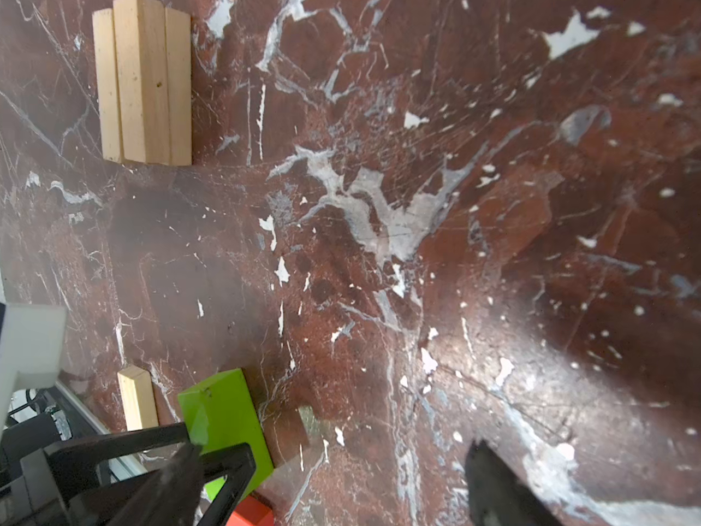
If a banner gradually covered the image from the bottom up, which of the plank at (137, 12) or the red cube at (250, 524) would be hidden first?
(1) the red cube
(2) the plank
(1) the red cube
With x increasing toward the image's left edge, which of the plank at (137, 12) or the red cube at (250, 524) has the larger x?
(1) the plank
(2) the red cube
(1) the plank
With a left-right mirroring error, which side of the gripper would the lime-green brick at (221, 419) show up on in the camera image, right or left?
(1) right
(2) left
(1) right
Pushing it away from the image centre, which direction does the plank at (137, 12) go: right or left?
(1) right
(2) left
(2) left
